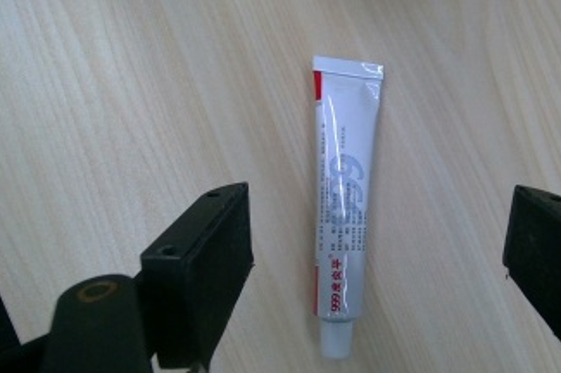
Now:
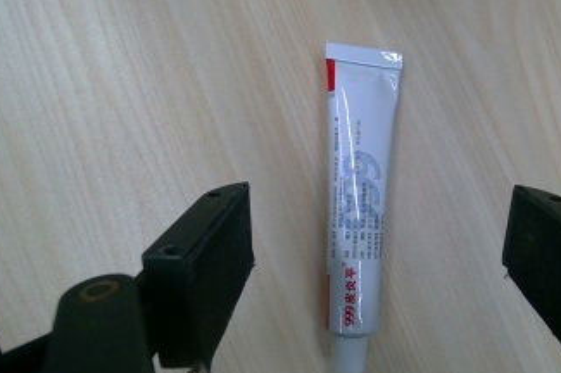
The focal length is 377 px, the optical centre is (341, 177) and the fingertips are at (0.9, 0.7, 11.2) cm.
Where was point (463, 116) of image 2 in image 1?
[439, 122]
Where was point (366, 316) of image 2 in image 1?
[351, 303]
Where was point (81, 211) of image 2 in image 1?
[91, 211]
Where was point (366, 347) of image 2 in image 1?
[352, 332]
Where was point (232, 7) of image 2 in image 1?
[227, 24]
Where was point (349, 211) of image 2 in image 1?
[335, 208]
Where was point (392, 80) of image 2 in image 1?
[374, 89]
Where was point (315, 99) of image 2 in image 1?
[303, 107]
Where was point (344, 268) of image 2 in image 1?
[330, 259]
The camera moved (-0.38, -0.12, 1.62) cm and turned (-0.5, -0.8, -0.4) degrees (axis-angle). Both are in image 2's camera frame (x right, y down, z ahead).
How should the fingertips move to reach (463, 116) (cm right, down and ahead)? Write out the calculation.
In image 1: (439, 122)
Lens distortion: small
With the camera's turn undone = (439, 122) rotated by (0.5, 0.8, 0.4) degrees = (445, 119)
Parallax in x = 445 - 463 = -18 px
Pixels from centre = 445 - 341 = 104 px
Depth = (focal length * move right - pixels from centre * move ahead) / parallax = (377 * (-0.38) - 104 * 1.62) / (-18) = (-143.26 - 168.48) / (-18) = -311.74 / (-18) = 17.3 cm
Right of the camera = (x - centre x) * depth / focal length = (463 - 341) * 17.3 / 377 = 5.6 cm
Down from the camera = (y - centre y) * depth / focal length = (116 - 177) * 17.3 / 377 = -2.8 cm
From the fingertips = (right, down, depth) - fingertips = (5.6, -2.8, 17.3) - (0.9, 0.7, 11.2) = (4.7, -3.5, 6.1) cm
Between the fingers? no
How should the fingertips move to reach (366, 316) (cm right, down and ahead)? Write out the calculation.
In image 1: (351, 303)
Lens distortion: small
With the camera's turn undone = (351, 303) rotated by (0.5, 0.8, 0.4) degrees = (355, 299)
Parallax in y = 299 - 316 = -17 px
Pixels from centre = 299 - 177 = 122 px
Depth = (focal length * move down - pixels from centre * move ahead) / parallax = (377 * (-0.12) - 122 * 1.62) / (-17) = (-45.24 - 197.64) / (-17) = -242.88 / (-17) = 14.3 cm
Right of the camera = (x - centre x) * depth / focal length = (366 - 341) * 14.3 / 377 = 0.9 cm
Down from the camera = (y - centre y) * depth / focal length = (316 - 177) * 14.3 / 377 = 5.3 cm
From the fingertips = (right, down, depth) - fingertips = (0.9, 5.3, 14.3) - (0.9, 0.7, 11.2) = (0.0, 4.6, 3.1) cm
Between the fingers? no
